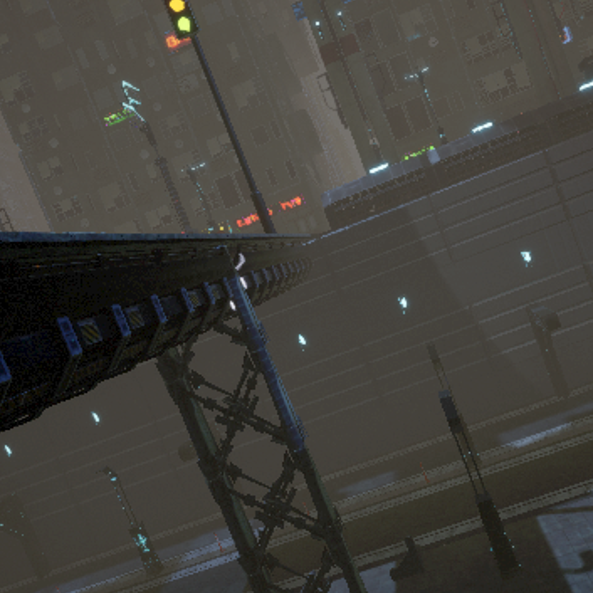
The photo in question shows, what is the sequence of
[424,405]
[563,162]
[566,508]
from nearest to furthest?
[566,508]
[563,162]
[424,405]

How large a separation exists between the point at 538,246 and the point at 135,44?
31451mm

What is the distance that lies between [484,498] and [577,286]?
14.7m

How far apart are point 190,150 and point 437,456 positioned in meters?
27.4

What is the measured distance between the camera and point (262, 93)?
38.7 metres

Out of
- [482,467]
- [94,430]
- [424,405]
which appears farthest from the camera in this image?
[94,430]

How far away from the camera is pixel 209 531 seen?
93.1ft

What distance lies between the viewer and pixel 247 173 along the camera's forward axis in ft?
67.6

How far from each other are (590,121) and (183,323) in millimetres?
23454

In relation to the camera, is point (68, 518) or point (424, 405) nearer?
point (424, 405)

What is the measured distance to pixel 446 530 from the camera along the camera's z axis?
753 inches

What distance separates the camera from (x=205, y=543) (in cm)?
2713

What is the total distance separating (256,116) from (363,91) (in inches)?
423

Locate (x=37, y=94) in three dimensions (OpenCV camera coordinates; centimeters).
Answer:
(-1767, -1410, 4009)

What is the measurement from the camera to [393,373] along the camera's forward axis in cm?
2759

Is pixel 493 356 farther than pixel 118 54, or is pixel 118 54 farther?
pixel 118 54

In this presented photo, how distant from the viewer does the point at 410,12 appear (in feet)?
118

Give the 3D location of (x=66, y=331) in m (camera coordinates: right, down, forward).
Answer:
(-2.96, 0.46, 7.55)

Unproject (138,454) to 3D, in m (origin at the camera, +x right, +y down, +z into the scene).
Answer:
(-8.31, 8.57, 30.78)

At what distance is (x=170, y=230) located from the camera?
39392 mm

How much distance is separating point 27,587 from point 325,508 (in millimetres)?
24370

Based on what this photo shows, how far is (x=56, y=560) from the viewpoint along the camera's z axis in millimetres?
32711

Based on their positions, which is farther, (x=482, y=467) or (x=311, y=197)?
(x=311, y=197)
